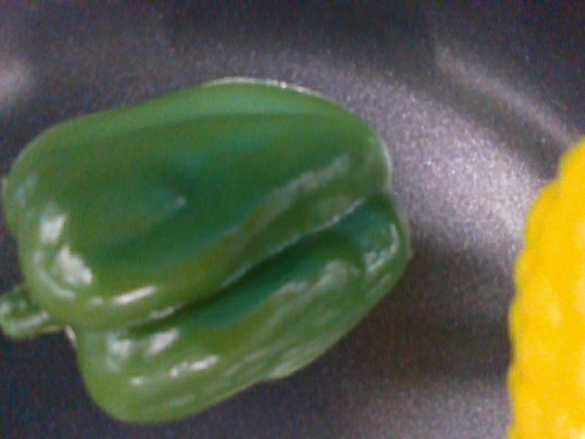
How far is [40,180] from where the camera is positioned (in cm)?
7.4

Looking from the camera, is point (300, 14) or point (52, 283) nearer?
point (52, 283)

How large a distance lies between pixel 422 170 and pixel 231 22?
0.157 feet

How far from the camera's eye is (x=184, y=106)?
82 millimetres

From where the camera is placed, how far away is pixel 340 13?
107 mm

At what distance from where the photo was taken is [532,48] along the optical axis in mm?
102

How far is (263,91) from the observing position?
0.281ft

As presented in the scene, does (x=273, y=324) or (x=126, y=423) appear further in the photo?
(x=126, y=423)

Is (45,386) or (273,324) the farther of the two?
(45,386)

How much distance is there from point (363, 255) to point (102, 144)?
41 mm

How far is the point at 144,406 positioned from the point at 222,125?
0.04m

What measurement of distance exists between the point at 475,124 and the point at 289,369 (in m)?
0.06

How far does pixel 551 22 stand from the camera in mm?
99

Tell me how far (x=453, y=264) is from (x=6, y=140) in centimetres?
9.4

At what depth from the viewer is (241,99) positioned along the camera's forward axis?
8.3 cm

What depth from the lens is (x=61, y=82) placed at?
0.11m

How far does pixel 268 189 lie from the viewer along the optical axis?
0.08 m

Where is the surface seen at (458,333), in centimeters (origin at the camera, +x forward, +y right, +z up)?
(11.2, 3.3, -2.3)

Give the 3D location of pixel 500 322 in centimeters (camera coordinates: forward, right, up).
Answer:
(11.2, 4.1, -2.0)

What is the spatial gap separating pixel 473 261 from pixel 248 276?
0.05 metres

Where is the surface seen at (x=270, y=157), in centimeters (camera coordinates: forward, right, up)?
(7.9, -0.3, 0.9)
